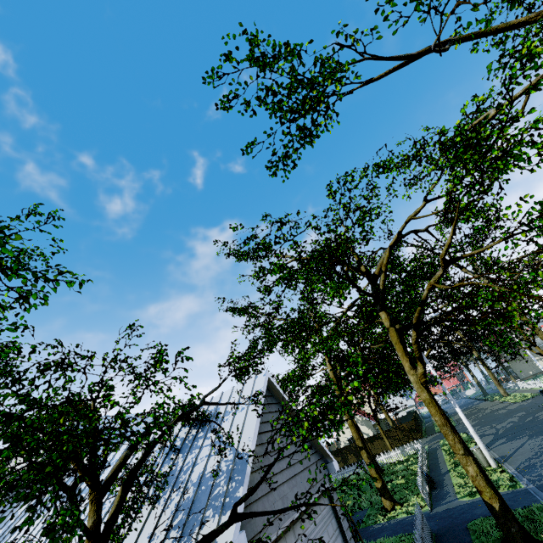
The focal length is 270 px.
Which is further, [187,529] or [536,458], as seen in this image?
[536,458]

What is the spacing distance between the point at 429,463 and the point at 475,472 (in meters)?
16.2

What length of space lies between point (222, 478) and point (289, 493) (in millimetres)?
2348

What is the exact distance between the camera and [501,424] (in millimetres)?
24953

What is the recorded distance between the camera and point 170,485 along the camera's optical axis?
22.2 feet

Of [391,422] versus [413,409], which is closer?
[391,422]

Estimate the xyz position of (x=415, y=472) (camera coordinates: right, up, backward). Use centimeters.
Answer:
(1051, -1467, -1984)

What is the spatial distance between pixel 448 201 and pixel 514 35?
7.32 m

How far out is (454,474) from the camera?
16406 mm

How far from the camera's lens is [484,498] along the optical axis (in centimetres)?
847

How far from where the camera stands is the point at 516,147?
601 cm

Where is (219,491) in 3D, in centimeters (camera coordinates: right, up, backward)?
(-111, -468, -577)

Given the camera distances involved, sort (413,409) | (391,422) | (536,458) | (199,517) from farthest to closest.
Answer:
1. (413,409)
2. (391,422)
3. (536,458)
4. (199,517)

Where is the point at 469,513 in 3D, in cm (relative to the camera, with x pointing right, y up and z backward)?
(813, -994, -1114)

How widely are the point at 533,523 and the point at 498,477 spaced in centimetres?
564

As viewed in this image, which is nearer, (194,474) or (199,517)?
(199,517)

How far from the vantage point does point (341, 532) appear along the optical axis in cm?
865

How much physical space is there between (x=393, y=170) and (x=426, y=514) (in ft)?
51.3

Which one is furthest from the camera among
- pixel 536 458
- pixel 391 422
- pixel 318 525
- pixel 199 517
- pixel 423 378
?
pixel 391 422

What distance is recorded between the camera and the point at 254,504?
234 inches

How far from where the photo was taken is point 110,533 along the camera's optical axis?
12.3 feet

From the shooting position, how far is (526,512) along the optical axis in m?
9.59

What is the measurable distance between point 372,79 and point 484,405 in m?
52.8
